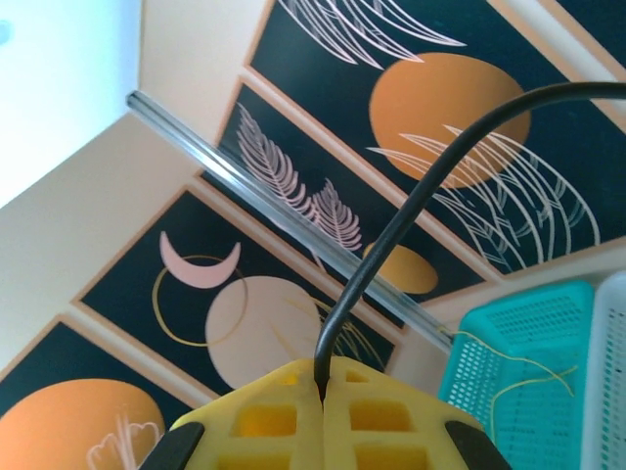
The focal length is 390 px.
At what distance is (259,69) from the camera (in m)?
0.651

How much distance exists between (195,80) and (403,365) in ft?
2.542

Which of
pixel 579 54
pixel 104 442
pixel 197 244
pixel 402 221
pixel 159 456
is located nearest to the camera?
pixel 159 456

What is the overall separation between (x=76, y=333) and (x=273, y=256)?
1.335 ft

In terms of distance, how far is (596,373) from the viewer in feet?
1.571

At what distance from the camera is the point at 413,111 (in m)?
0.575

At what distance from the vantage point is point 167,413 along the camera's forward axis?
68.7cm

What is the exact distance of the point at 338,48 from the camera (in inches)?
21.93

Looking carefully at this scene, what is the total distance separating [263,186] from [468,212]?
1.474 feet

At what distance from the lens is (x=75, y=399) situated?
2.091ft

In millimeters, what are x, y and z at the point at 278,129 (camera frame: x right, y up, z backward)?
(-66, 209, -738)

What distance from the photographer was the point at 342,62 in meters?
0.570

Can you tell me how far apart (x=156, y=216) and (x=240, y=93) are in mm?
304

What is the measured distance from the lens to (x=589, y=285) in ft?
1.881

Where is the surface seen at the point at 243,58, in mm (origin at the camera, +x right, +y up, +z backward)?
(-118, 306, -652)

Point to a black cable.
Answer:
[391,235]

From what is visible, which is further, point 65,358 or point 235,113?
point 235,113

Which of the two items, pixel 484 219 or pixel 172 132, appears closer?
pixel 484 219
